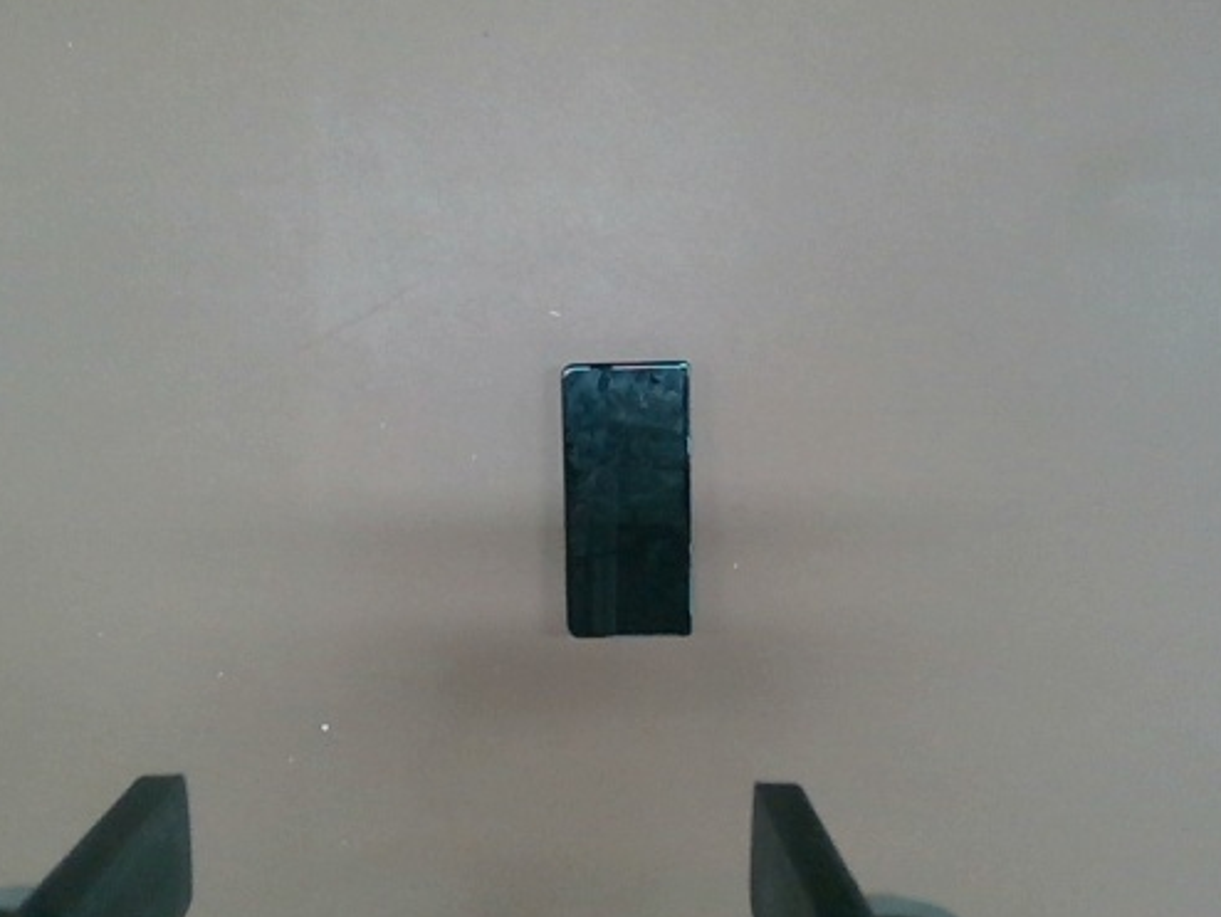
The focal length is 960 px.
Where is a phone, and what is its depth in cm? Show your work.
Location: (626, 409)
Opposite edges: (625, 365), (631, 634)
Apparent size = √((631 - 625)² + (634 - 365)²) = 269 px
Actual size ≈ 15.2 cm
Distance from the camera = focal length × actual size / apparent size = 960 × 15.2 / 269 = 54.2 cm
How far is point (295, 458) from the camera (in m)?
0.548
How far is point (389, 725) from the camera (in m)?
0.565
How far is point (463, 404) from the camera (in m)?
0.544
